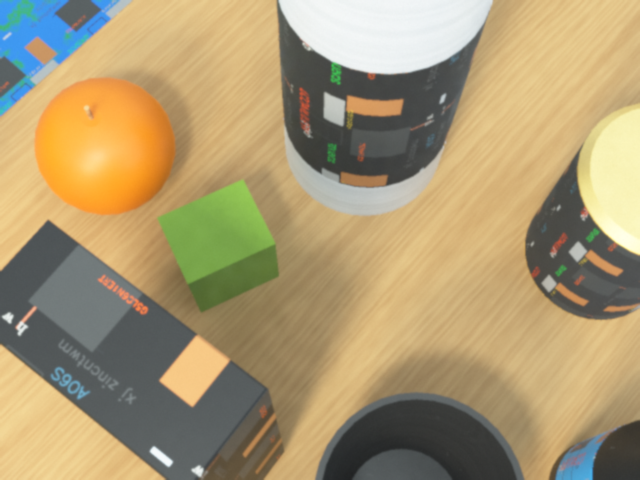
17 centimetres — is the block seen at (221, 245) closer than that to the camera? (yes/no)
no
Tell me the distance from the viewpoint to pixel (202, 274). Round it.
about 42 centimetres
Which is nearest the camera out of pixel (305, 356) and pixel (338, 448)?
pixel (338, 448)
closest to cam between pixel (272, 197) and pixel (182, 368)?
pixel (182, 368)
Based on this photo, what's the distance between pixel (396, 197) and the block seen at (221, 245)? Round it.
about 10 centimetres
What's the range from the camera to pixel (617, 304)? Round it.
about 44 centimetres
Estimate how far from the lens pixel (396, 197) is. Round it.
about 47 centimetres
